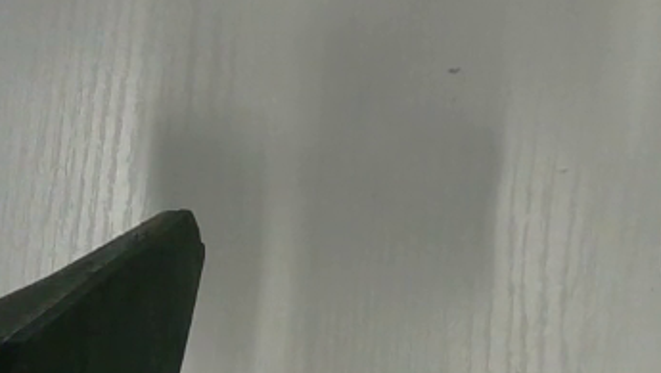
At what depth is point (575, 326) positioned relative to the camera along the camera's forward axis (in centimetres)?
20.6

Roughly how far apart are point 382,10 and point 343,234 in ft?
0.178

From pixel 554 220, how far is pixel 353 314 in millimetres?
55

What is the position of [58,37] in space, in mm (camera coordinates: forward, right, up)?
(192, -60, 34)

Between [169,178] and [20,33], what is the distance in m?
0.046

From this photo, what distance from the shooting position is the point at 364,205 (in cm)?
20.0

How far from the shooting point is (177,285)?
0.142 metres

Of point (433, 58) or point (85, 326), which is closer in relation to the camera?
point (85, 326)

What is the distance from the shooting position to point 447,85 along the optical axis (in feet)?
0.647

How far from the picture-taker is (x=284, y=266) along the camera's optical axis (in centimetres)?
20.1

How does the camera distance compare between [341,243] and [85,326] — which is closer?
[85,326]

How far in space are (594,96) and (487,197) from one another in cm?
3.7

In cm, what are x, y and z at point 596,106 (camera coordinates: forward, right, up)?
(19.9, 6.7, 2.0)

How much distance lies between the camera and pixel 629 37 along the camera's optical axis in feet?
0.648

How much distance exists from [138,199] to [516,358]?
99mm

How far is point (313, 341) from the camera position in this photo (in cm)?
20.4

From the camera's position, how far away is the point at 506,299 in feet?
0.671

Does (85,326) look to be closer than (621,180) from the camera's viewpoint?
Yes

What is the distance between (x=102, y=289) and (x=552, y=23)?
131 mm

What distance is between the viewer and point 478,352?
0.206 meters

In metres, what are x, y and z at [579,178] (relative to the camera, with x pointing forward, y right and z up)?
(0.202, 0.063, 0.002)
